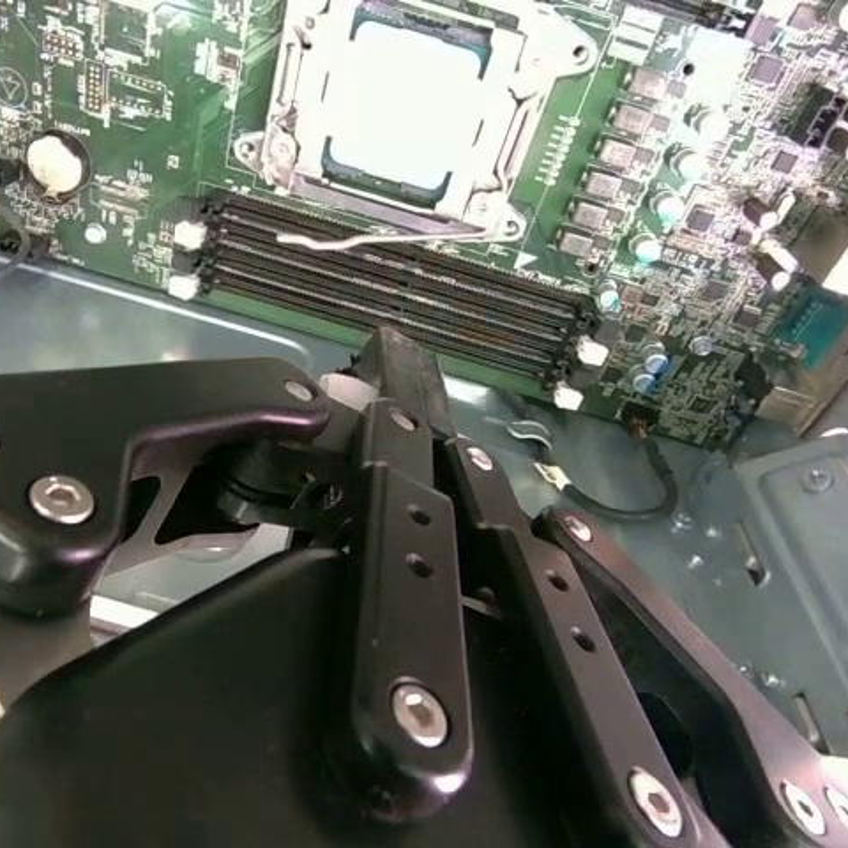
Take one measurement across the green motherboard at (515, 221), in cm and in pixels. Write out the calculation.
Real size ≈ 27.8 cm
Endpoints: (27, 221), (808, 221)
Size in the image = 808 - 27 = 781 px
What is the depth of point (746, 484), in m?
0.223
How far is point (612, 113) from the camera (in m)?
0.218
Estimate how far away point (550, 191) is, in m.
0.235
